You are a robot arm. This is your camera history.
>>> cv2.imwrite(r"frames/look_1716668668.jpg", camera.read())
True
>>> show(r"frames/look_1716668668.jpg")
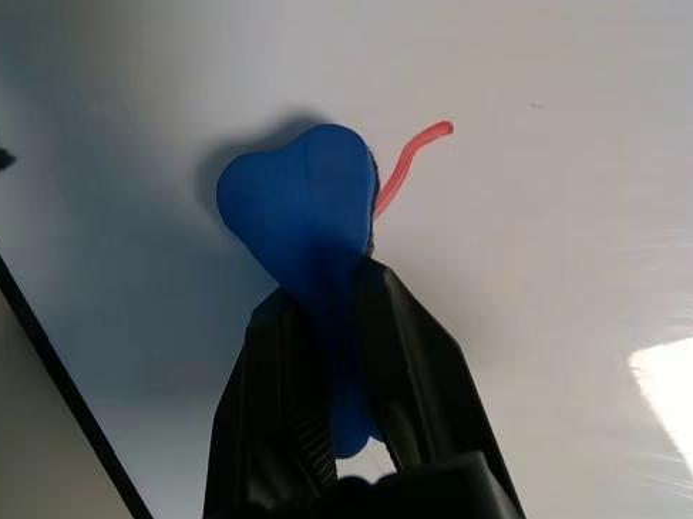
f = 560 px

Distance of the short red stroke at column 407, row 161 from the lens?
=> 150 millimetres.
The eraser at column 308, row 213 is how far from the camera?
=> 129 millimetres.
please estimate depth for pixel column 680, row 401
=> 163 millimetres.
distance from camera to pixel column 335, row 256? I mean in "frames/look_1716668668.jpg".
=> 128 millimetres.
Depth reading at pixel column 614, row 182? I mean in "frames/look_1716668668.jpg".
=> 149 millimetres.
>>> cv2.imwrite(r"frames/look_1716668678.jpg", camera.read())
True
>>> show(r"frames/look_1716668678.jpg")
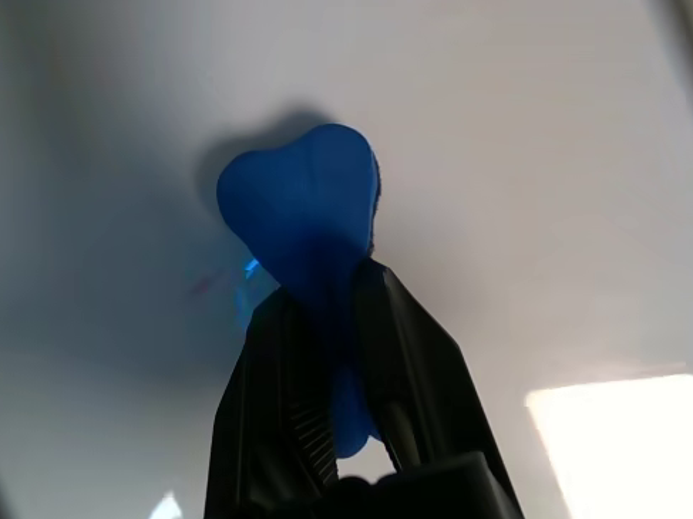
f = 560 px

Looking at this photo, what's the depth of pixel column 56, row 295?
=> 153 millimetres.
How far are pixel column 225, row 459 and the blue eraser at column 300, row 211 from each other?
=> 58 millimetres.
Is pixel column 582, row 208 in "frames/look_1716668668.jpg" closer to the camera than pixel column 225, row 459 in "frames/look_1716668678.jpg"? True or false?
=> False.
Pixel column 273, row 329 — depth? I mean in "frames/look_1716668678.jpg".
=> 113 millimetres.
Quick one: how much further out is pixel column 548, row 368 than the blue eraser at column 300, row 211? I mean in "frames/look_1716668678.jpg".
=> 35 millimetres.
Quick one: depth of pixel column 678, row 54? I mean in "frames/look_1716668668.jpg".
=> 140 millimetres.
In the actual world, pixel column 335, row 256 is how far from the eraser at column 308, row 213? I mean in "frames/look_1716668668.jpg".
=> 12 millimetres.
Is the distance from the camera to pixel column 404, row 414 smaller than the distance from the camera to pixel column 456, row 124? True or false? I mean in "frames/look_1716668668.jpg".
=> True.
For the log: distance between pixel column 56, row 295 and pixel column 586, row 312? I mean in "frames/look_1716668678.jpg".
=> 148 millimetres.
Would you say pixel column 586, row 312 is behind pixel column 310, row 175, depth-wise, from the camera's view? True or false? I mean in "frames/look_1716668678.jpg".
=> True.
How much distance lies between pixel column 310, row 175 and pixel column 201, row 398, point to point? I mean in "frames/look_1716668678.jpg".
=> 75 millimetres.
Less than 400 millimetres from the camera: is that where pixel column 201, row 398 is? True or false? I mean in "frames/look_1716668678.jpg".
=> True.
